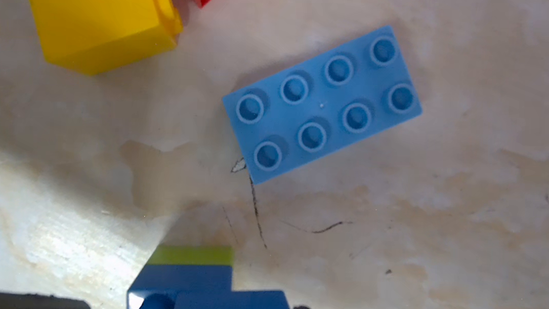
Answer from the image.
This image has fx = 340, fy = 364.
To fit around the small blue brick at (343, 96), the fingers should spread 31 millimeters.
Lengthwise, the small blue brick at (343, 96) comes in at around 63 millimeters.
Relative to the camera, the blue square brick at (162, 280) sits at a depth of 112 millimeters.
